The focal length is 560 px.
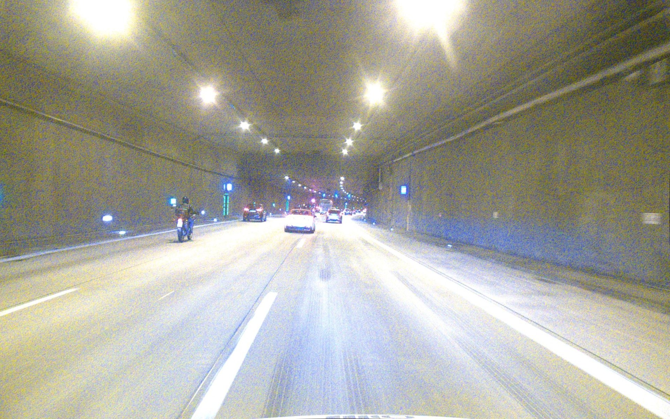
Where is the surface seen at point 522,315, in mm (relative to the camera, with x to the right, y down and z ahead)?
(2688, 1540, 8312)

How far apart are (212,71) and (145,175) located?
43.8 feet

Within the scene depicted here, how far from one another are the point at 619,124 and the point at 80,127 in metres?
19.0

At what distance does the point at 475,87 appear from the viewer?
20.5 metres

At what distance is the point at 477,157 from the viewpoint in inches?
946

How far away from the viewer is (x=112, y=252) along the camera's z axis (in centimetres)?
1756

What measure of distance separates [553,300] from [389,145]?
1499 inches

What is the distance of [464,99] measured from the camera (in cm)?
2401

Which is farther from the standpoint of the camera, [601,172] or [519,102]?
[519,102]

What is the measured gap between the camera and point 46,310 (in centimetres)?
805

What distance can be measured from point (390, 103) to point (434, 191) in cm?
884

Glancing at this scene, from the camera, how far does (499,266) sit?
1596cm

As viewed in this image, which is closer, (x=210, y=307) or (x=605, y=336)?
(x=605, y=336)

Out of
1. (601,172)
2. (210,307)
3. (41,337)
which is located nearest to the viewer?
(41,337)

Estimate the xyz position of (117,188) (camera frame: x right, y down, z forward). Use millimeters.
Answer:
(-10402, -806, 26241)

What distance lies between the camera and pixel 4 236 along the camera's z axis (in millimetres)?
17006

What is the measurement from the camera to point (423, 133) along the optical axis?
32.6 m

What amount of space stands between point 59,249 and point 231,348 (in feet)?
47.7

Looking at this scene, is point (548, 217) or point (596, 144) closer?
point (596, 144)

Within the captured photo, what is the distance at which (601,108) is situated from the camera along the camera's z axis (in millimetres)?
13312

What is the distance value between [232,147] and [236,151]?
4908 mm

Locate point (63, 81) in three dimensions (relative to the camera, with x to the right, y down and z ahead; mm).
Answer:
(-9903, -4238, 20151)

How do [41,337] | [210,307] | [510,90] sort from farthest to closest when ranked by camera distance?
[510,90], [210,307], [41,337]
